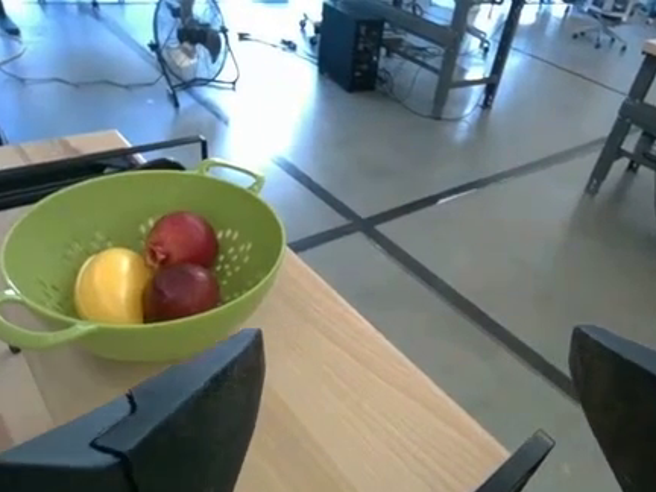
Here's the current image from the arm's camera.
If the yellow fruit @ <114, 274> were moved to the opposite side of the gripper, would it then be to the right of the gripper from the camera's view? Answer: yes
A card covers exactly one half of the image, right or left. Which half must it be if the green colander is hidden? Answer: left
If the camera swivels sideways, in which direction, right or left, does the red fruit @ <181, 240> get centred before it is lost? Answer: left
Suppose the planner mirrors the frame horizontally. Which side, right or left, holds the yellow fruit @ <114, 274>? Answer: right
